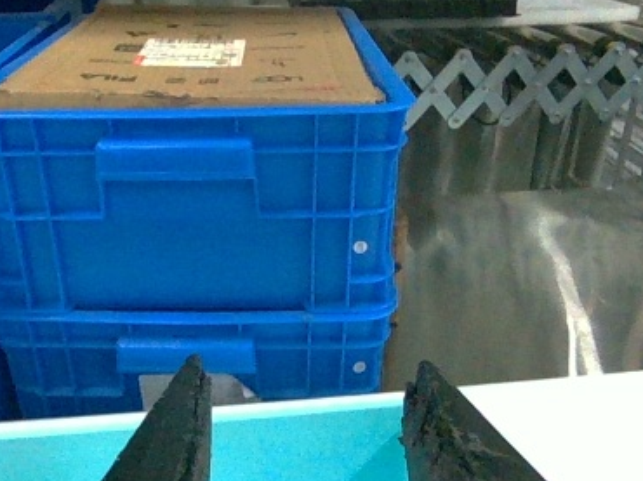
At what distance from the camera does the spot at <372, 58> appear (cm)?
60.2 cm.
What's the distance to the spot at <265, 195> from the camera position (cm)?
48.2 cm.
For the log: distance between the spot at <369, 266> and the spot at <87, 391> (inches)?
9.5 in.
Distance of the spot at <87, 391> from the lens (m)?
0.539 m.
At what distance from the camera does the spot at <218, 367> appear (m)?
0.520 m.
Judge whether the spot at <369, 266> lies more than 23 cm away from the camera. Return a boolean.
True
